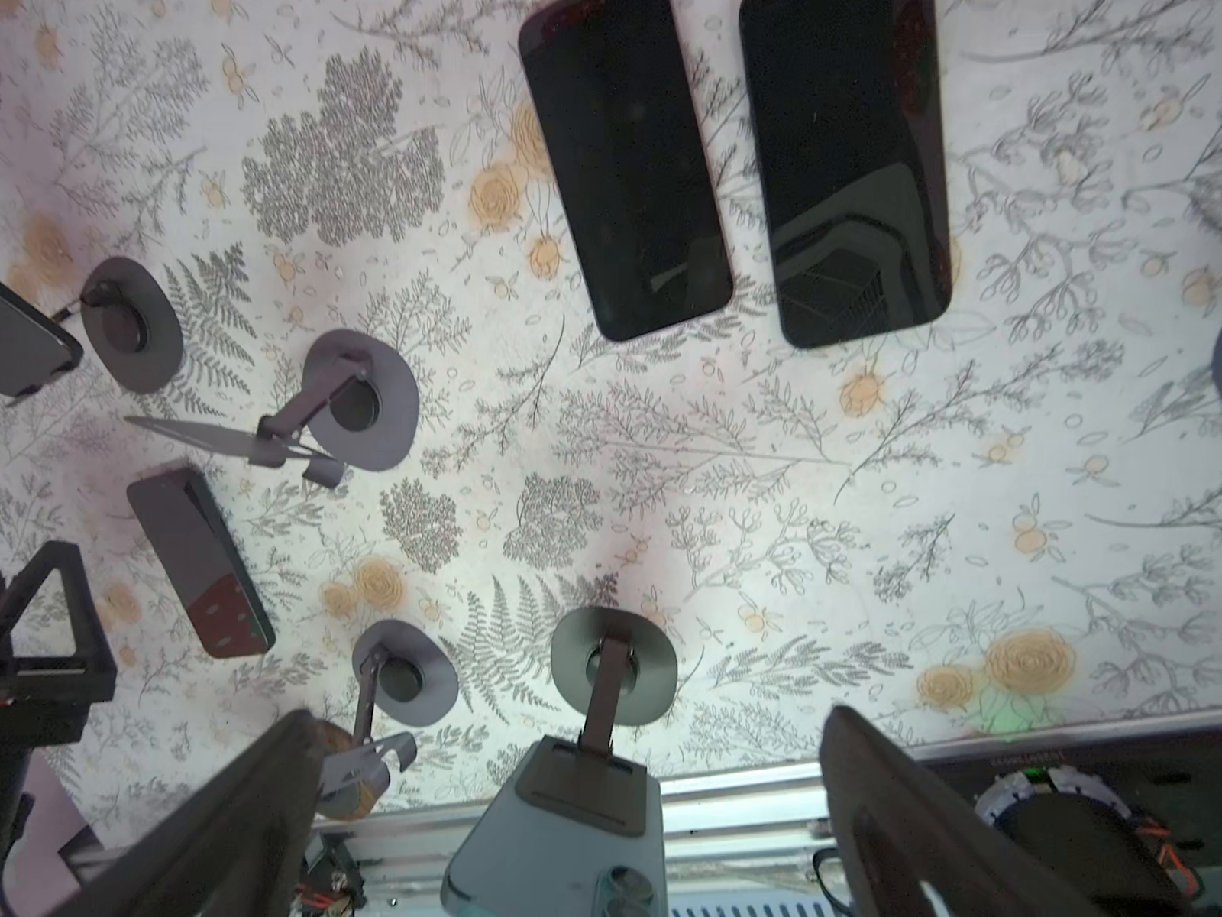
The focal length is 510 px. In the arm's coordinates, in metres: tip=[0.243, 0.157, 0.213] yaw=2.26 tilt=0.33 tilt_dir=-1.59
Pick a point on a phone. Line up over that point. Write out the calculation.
Phone: pixel (597, 49)
Going straight down, the gripper lands at: (667, 452)
Error right in the picture ≈ -0.039 m
Error up in the picture ≈ 0.180 m
Picture right, in the arm's axes = (cos(yaw), sin(yaw)) = (cos(2.26), sin(2.26)) = (-0.636, 0.772)
Picture up, in the arm's axes = (-sin(yaw), cos(yaw)) = (-0.772, -0.636)
Move = error right × picture right + error up × picture up = -0.039 × (-0.636, 0.772) + 0.180 × (-0.772, -0.636) = (-0.114, -0.145) m
New position = tip + move = (0.243, 0.157) + (-0.114, -0.145) = (0.129, 0.012) m
Distance to move = √((-0.114)² + (-0.145)²) = 0.184 m
Lined up before the move (within 0.02 m)? 0.184 ≥ 0.02, so no
